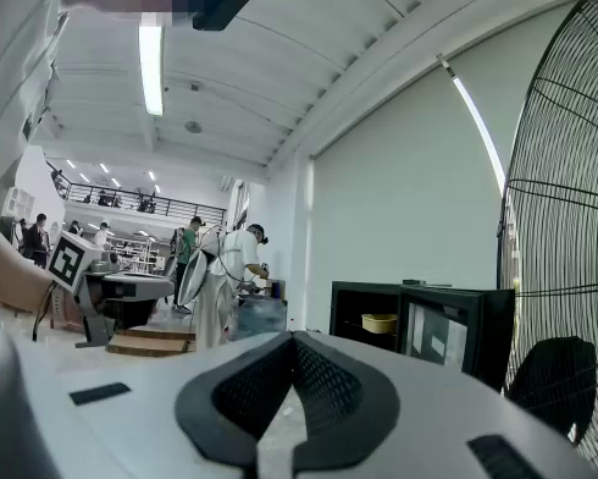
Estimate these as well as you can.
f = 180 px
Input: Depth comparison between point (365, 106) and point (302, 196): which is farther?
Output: Point (302, 196)
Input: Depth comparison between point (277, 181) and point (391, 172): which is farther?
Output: Point (277, 181)
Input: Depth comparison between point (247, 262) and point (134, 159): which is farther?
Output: Point (134, 159)
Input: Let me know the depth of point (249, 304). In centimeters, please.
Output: About 164 centimeters
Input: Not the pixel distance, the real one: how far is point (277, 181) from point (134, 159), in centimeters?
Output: About 221 centimeters
